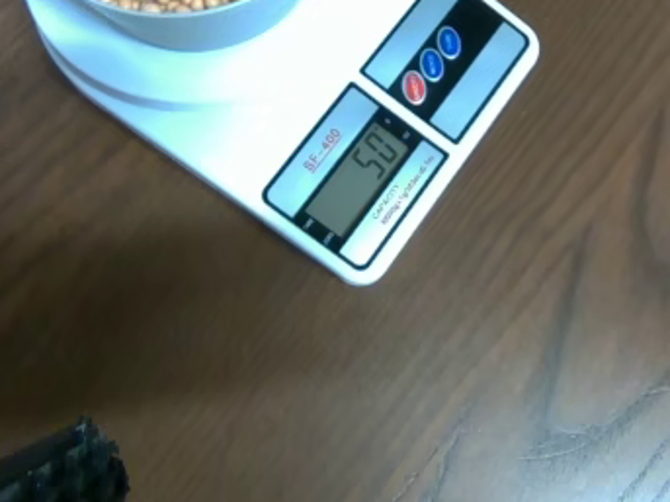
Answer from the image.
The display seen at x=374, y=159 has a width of 2 centimetres.
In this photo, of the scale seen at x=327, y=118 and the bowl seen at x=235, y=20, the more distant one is the scale.
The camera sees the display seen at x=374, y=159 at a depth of 28 centimetres.
